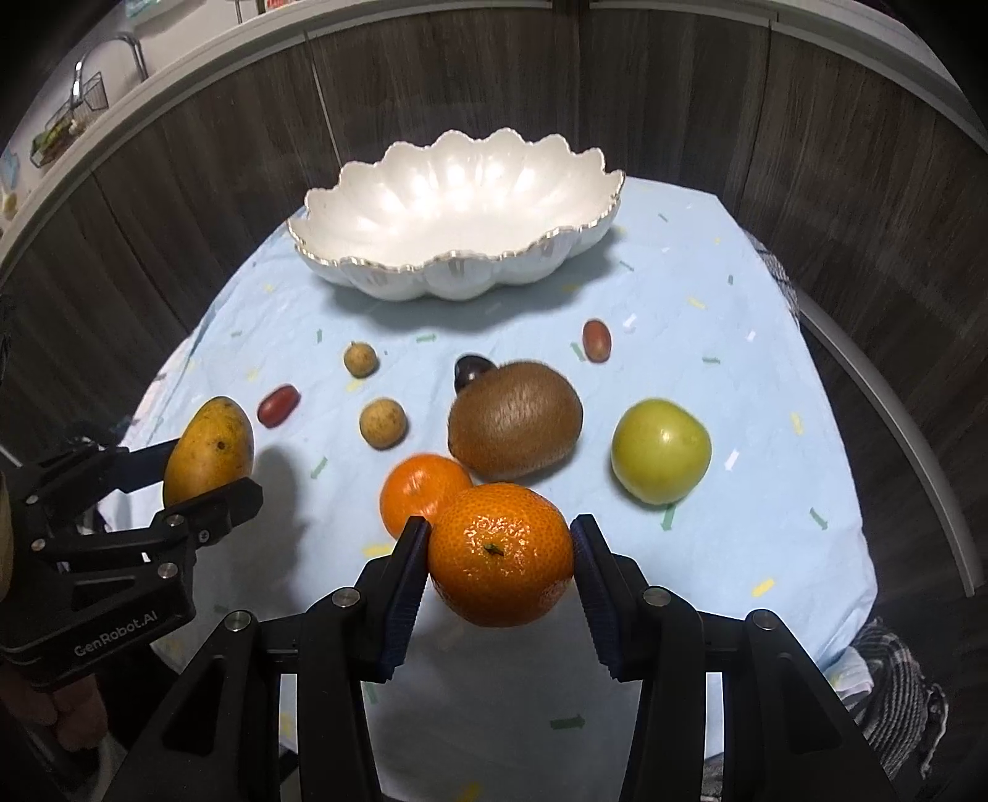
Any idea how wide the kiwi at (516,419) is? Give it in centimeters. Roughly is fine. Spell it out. six centimetres
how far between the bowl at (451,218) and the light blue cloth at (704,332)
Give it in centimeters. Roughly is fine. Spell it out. twenty-six centimetres
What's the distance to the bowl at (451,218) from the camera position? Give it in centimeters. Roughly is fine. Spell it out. thirty-four centimetres
